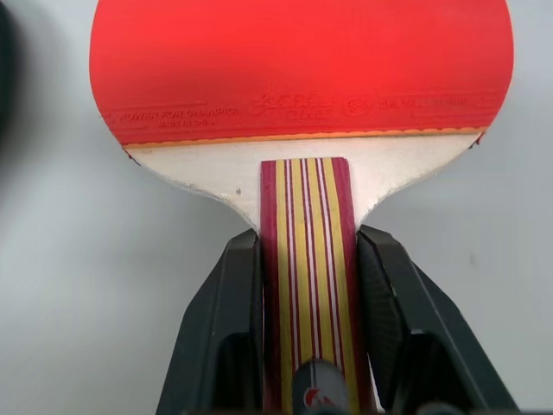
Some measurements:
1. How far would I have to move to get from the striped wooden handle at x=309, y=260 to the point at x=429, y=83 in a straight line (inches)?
approx 2.6 inches
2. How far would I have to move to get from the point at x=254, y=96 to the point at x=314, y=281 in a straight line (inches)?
approx 2.2 inches
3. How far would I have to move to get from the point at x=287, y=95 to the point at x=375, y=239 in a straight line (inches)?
approx 2.0 inches
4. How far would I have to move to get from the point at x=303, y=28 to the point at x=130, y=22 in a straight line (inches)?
approx 2.1 inches
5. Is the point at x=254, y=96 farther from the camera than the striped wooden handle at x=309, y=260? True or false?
True.
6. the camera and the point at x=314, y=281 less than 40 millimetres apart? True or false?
False.
